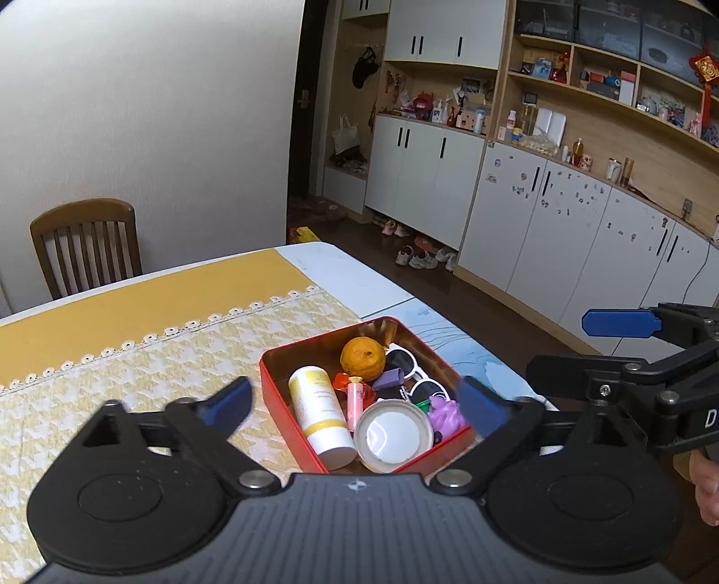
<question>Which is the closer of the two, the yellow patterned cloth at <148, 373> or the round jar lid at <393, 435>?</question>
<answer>round jar lid</answer>
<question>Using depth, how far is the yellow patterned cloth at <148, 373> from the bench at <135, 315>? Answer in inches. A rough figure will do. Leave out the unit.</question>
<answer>5</answer>
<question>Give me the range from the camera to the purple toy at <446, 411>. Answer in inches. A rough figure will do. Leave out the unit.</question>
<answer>12</answer>
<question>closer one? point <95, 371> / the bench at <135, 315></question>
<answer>point <95, 371></answer>
